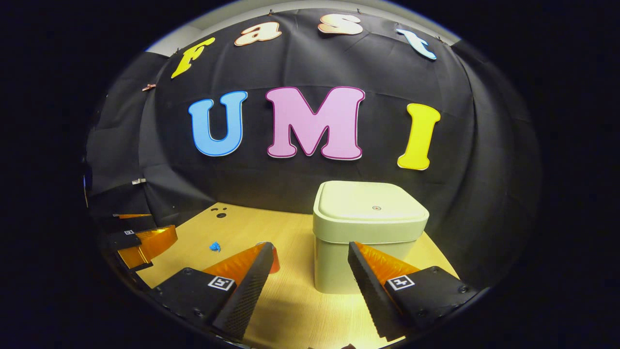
More than 20 cm between the camera and the small blue crumpled paper at x=214, y=246? Return a boolean.
=> true
distance camera the pale bin at x=334, y=263
(in centimeters) Tell me briefly.
=> The z-distance from the camera to the pale bin at x=334, y=263 is 22.9 cm.
does the camera sit more than 20 cm from the point at x=416, y=253
Return a boolean.
=> true
Estimate how far from the lens the point at x=215, y=188 is. (in centimeters) Tell me briefly.
=> The camera sees the point at x=215, y=188 at a depth of 72.5 cm.
What's the camera depth reading for the point at x=299, y=143, in centimeters? Tell me briefly.
=> The point at x=299, y=143 sits 54.8 cm from the camera.
